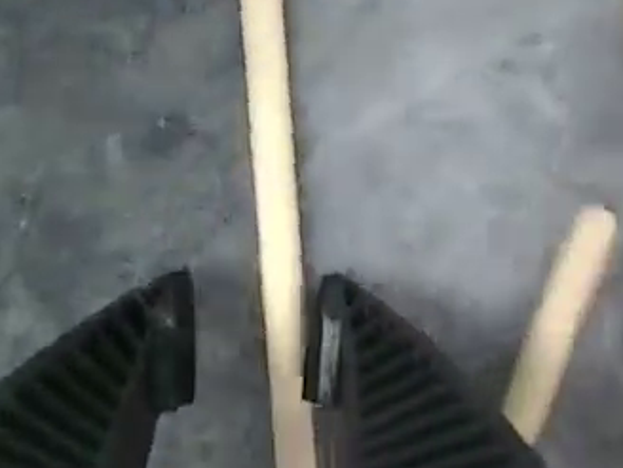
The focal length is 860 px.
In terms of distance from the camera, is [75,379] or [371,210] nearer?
[75,379]

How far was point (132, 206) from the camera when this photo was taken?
0.425 ft

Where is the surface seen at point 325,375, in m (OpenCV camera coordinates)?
(0.002, 0.019, 0.118)

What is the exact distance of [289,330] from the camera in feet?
0.440

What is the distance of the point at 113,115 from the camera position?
0.126 meters

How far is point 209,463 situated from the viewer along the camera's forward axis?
0.137 m

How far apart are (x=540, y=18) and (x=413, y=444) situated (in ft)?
0.224

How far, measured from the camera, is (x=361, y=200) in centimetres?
13.4

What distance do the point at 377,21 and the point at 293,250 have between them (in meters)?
0.037

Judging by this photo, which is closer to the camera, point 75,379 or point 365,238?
point 75,379

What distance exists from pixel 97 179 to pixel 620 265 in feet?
0.268

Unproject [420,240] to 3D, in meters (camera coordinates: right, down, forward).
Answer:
(0.017, 0.001, 0.136)

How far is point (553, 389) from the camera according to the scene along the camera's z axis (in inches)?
5.60

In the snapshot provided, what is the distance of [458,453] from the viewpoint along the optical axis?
0.098 meters

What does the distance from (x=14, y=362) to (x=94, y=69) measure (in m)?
0.047

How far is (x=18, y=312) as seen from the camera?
13.1 cm

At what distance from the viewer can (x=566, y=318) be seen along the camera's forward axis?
140 millimetres

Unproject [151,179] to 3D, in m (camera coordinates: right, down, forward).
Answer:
(-0.024, -0.008, 0.129)

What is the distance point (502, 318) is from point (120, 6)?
0.076 metres

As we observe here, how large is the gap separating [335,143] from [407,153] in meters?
0.011
